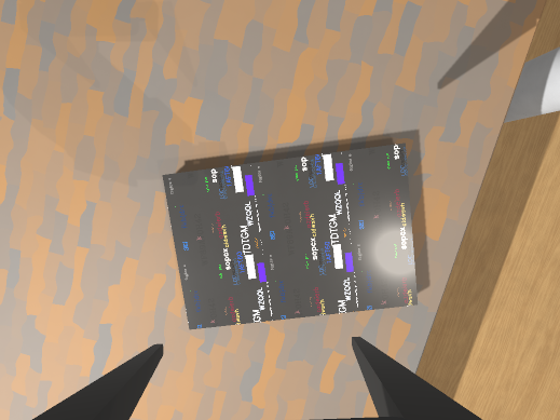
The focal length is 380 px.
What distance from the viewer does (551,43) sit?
96.0 cm

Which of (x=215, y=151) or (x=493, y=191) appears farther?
(x=493, y=191)

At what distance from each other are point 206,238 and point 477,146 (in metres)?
0.275

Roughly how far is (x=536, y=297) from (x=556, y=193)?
11.22 inches

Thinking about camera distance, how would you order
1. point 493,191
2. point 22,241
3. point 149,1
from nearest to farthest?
point 149,1
point 22,241
point 493,191

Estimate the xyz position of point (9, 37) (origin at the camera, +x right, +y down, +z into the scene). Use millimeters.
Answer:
(-260, -165, 371)

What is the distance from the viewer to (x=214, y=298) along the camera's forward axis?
368 mm

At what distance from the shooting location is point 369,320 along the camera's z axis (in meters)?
0.388

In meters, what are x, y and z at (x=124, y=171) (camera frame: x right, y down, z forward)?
(-0.156, -0.038, 0.381)

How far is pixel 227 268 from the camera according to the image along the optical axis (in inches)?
14.35

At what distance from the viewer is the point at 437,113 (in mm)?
365

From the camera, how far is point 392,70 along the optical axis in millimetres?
362

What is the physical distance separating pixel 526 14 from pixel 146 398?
1.765 ft

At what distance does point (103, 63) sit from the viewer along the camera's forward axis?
0.370 m

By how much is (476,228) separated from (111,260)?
93.9cm

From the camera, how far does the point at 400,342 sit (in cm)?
39.0

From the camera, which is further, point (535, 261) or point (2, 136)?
point (535, 261)

